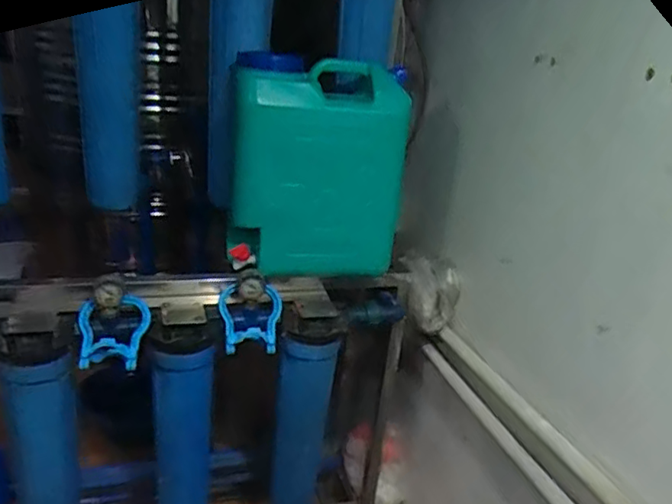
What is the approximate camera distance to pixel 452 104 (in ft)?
4.25

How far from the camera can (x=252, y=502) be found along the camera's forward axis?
5.197ft

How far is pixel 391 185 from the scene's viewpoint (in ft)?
3.95

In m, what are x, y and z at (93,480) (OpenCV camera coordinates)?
(-0.606, 0.572, 1.505)

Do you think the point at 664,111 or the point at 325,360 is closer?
the point at 664,111

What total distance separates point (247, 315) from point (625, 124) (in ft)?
2.27

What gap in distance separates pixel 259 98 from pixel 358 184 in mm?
262

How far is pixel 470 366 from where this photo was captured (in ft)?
4.13

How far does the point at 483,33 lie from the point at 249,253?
2.024ft

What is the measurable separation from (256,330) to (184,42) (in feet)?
4.79

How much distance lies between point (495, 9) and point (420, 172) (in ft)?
1.43

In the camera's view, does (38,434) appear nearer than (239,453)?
Yes

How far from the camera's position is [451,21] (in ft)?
4.01

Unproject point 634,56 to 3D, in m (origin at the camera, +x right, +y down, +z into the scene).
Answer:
(0.400, -0.262, 0.806)

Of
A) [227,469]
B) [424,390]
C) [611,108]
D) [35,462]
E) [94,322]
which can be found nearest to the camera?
[611,108]

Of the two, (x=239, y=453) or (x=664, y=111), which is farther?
(x=239, y=453)

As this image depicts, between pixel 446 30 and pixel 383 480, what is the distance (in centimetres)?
106.5

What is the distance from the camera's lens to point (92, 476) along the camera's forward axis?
4.973ft

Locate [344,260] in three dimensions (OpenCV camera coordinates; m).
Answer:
(0.016, 0.016, 1.234)

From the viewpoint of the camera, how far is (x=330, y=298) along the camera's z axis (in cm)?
119.1

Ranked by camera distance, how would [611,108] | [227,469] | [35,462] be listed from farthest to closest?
[227,469]
[35,462]
[611,108]

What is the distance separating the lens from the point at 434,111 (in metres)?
1.36

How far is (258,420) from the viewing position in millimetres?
1560
